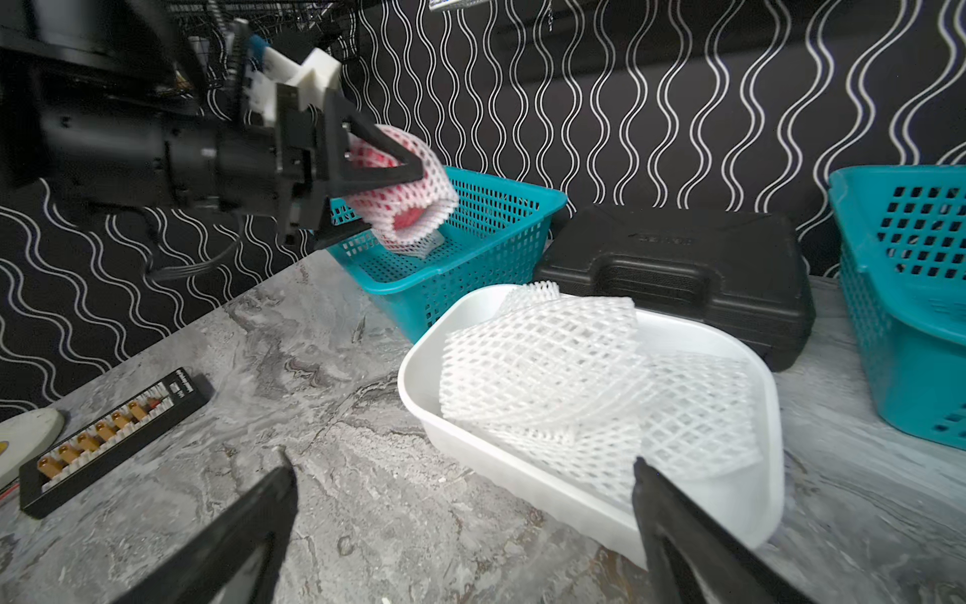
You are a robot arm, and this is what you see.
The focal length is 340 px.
how do i move the hand so it points straight at the netted apple at pixel (x=410, y=214), left/right and up/down -> 0.054m left, 0.014m up
tcp to the netted apple at pixel (x=410, y=214) along the approach axis, how far -> 0.237m
